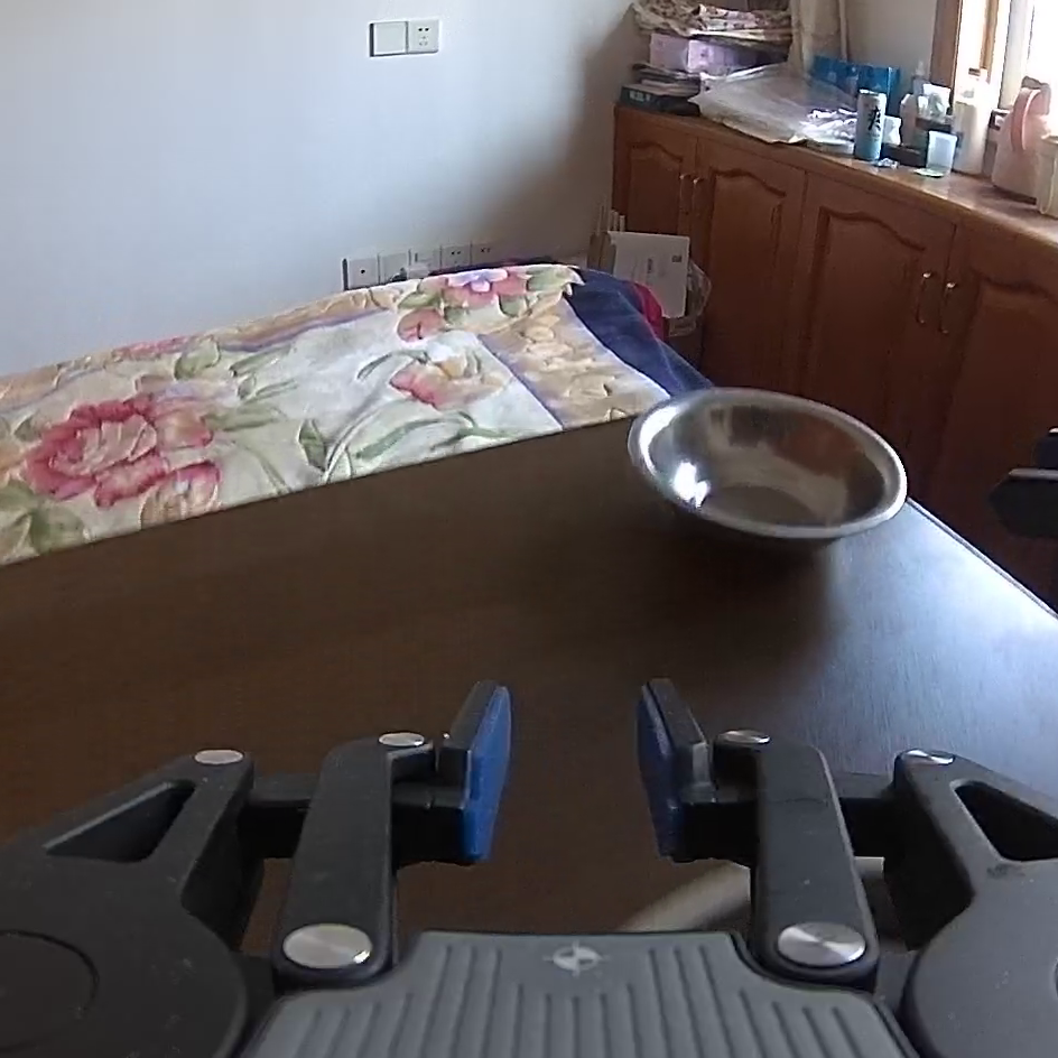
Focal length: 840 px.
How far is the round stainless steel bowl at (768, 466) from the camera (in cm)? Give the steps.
True span ≈ 13.2 cm
Opposite edges: (630, 442), (906, 490)
Span in pixels = √((906 - 630)² + (490 - 442)²) = 280 px
Depth = focal length · true span / span in pixels = 840 · 13.2 / 280 = 39.6 cm
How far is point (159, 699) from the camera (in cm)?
29.0
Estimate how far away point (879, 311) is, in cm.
148.0
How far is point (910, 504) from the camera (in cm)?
42.7
